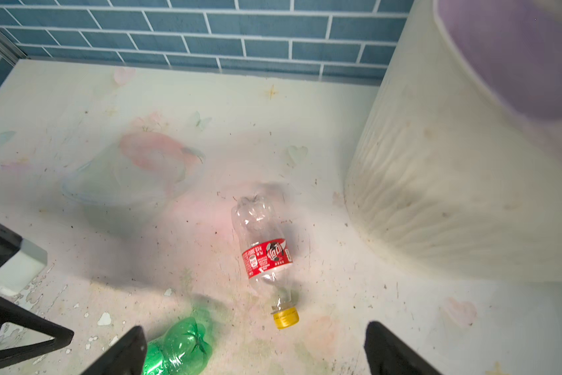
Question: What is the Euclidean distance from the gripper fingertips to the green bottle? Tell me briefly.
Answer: Roughly 210 mm.

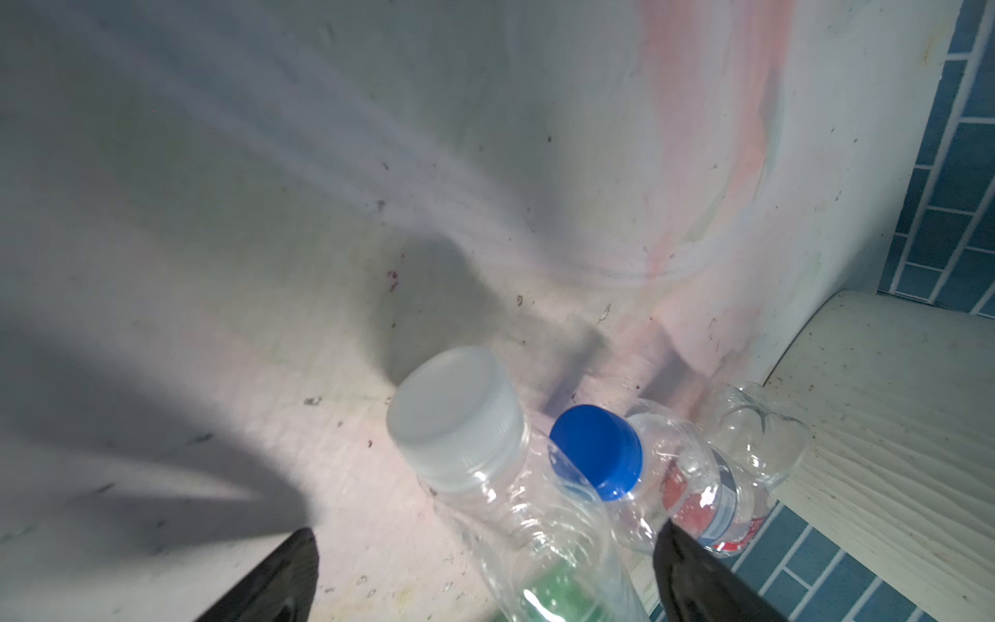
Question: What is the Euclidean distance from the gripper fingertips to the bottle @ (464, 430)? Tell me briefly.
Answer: Roughly 38 mm.

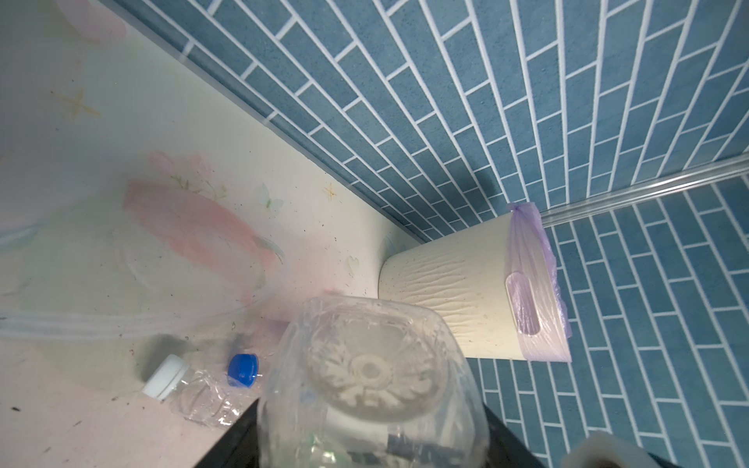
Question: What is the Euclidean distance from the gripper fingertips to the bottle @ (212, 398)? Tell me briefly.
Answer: Roughly 250 mm.

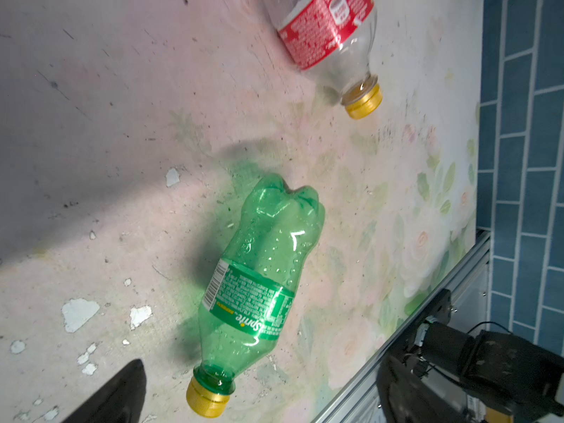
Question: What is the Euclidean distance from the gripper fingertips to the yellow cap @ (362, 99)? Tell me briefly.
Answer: Roughly 207 mm.

